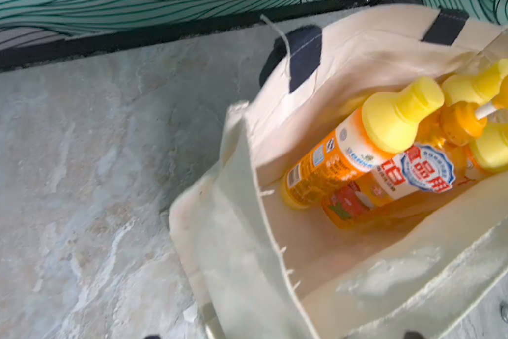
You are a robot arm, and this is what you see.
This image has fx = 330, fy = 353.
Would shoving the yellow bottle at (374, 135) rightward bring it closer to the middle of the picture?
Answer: No
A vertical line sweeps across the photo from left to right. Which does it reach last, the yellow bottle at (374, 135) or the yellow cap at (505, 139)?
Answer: The yellow cap
